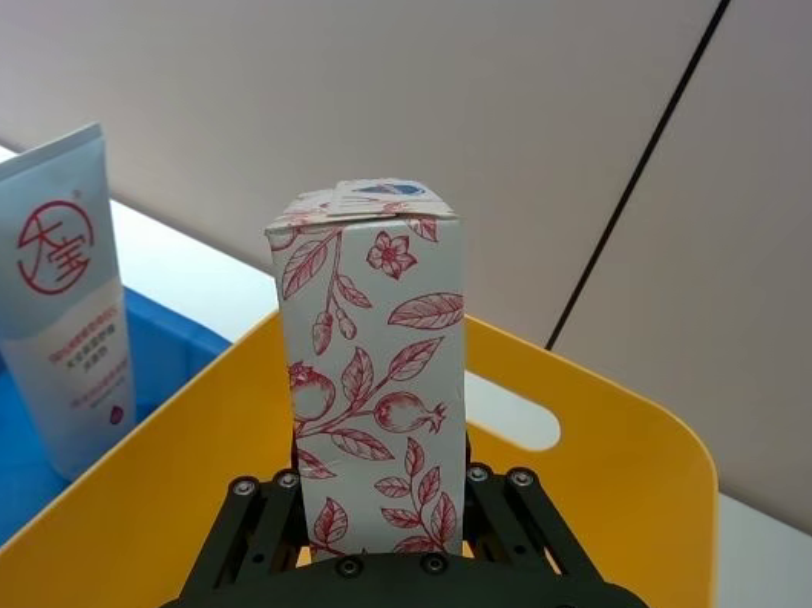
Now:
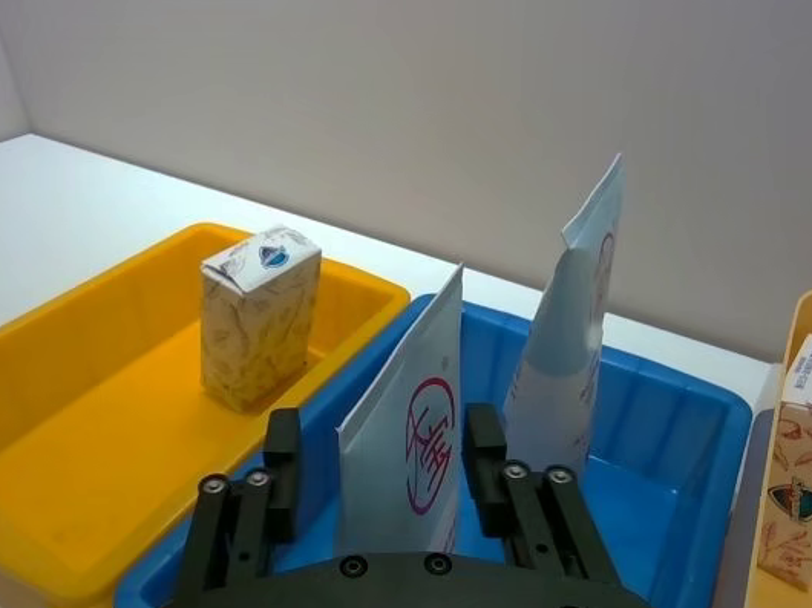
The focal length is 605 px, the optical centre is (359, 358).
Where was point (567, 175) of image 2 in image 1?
[220, 134]
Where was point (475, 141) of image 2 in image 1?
[143, 87]
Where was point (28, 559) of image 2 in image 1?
out of view
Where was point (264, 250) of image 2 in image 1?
out of view
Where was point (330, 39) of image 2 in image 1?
out of view
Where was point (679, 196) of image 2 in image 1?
[305, 169]
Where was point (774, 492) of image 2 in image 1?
hidden
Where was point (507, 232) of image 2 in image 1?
[184, 185]
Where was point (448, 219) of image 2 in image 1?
[135, 165]
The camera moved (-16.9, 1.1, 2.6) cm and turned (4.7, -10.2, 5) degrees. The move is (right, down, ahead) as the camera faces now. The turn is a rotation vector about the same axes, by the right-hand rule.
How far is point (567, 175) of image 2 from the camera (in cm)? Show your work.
Same point in image 1: (220, 134)
Lens distortion: small
Without the rotation = (220, 134) rotated by (-4.7, 10.2, -5) degrees = (316, 202)
Parallax in x = 316 - 567 = -251 px
Pixels from centre = 316 - 359 = -43 px
Depth = (focal length · move right - pixels from centre · move ahead) / parallax = (605 · (-16.9) - (-43) · 2.6) / (-251) = (-10224.5 - (-111.8)) / (-251) = -10112.7 / (-251) = 40.3 cm
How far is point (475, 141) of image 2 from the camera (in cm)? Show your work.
Same point in image 1: (143, 87)
Lens distortion: small
Without the rotation = (143, 87) rotated by (-4.7, 10.2, -5) degrees = (244, 169)
Parallax in x = 244 - 475 = -231 px
Pixels from centre = 244 - 359 = -115 px
Depth = (focal length · move right - pixels from centre · move ahead) / parallax = (605 · (-16.9) - (-115) · 2.6) / (-231) = (-10224.5 - (-299)) / (-231) = -9925.5 / (-231) = 43.0 cm
